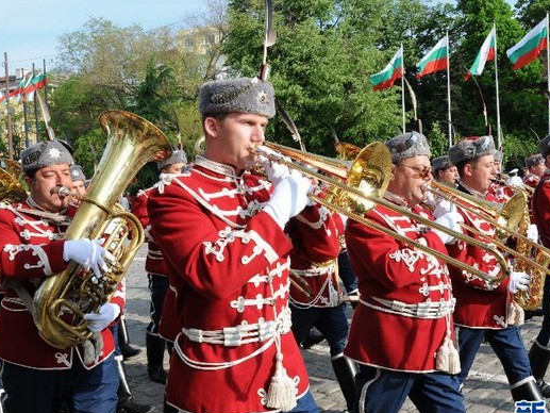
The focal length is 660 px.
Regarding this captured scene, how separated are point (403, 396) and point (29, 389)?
6.89ft

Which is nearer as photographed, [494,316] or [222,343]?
[222,343]

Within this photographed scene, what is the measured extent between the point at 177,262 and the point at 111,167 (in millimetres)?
1045

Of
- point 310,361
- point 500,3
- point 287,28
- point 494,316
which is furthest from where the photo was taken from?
point 500,3

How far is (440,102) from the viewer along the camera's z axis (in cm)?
3730

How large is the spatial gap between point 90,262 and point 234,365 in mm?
1137

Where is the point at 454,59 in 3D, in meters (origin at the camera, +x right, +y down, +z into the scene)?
(10.48, -8.58, 38.84)

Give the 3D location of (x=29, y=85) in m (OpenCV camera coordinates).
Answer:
(-9.88, -4.85, 26.69)

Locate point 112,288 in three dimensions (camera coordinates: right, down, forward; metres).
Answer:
(-0.89, 0.45, 3.62)

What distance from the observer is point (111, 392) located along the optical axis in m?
3.78

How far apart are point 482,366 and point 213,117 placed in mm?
5036

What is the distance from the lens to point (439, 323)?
382 centimetres

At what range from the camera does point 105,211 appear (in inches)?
136

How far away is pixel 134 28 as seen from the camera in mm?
44555

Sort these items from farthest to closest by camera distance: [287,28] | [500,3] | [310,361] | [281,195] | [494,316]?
[500,3] > [287,28] > [310,361] > [494,316] > [281,195]

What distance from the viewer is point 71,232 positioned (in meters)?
3.55

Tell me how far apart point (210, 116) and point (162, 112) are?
3095 cm

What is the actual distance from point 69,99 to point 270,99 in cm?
4781

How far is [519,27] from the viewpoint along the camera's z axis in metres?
38.3

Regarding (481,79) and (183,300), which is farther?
(481,79)

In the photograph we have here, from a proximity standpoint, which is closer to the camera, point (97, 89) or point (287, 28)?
point (287, 28)

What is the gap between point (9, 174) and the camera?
4803 millimetres

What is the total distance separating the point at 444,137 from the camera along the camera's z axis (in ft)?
99.8
